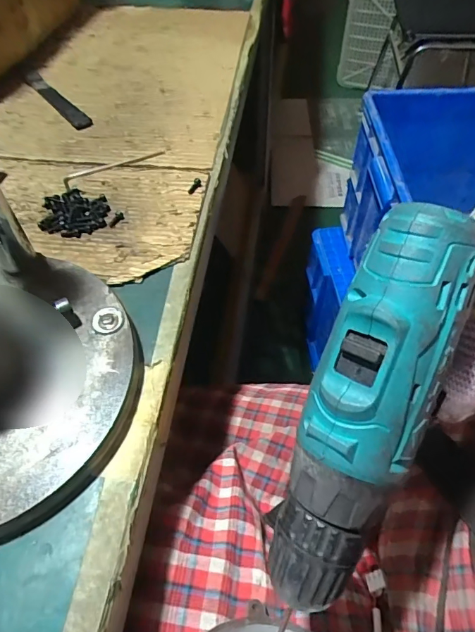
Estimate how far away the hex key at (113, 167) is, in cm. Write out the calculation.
Edges: (65, 188), (164, 150)
True size parallel to the image plane ≈ 10.4 cm
Size in pixels = √((164 - 65)² + (188 - 150)²) = 106 px
Focal length ≈ 430 px
Distance from the camera = focal length × true size / size in pixels = 430 × 10.4 / 106 = 42.2 cm
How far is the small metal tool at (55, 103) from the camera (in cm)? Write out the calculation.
Edges: (26, 73), (88, 128)
True size parallel to the image plane ≈ 9.6 cm
Size in pixels = √((88 - 26)² + (128 - 73)²) = 83 px
Distance from the camera = focal length × true size / size in pixels = 430 × 9.6 / 83 = 49.7 cm
